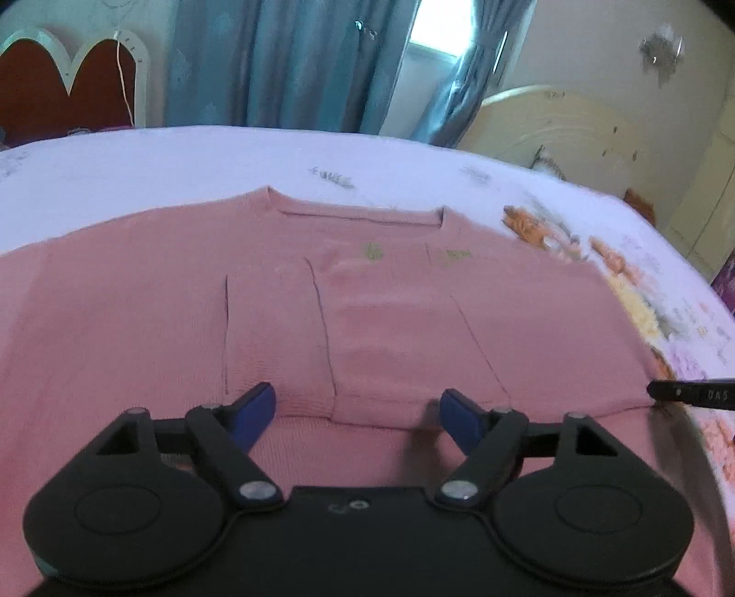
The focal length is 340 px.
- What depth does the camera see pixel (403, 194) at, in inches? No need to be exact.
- 14in.
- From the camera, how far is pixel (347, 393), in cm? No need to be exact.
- 15cm.
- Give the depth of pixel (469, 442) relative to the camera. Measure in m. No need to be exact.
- 0.11m.
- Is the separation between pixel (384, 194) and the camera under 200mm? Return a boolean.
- False
